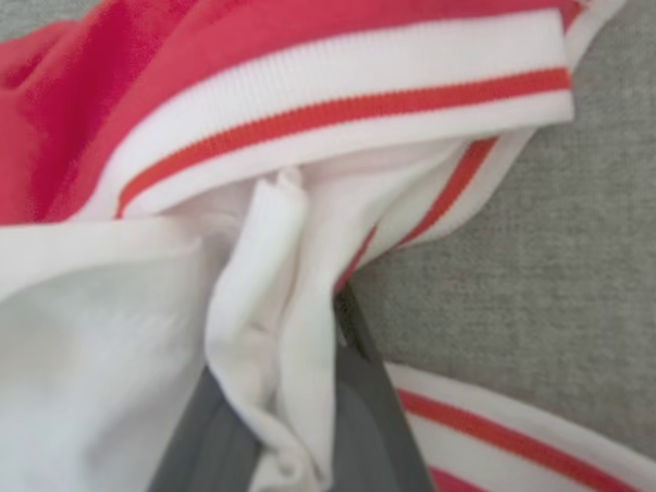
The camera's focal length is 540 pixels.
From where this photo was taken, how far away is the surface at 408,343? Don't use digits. Eleven centimetres
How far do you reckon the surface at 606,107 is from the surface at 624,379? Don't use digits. Five centimetres
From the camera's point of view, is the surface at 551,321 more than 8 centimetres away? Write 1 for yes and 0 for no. 1
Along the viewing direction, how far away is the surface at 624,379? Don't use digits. Ten centimetres
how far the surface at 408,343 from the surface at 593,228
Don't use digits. Four centimetres
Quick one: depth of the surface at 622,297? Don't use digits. Ten centimetres
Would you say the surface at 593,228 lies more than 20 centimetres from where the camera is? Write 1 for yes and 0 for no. 0
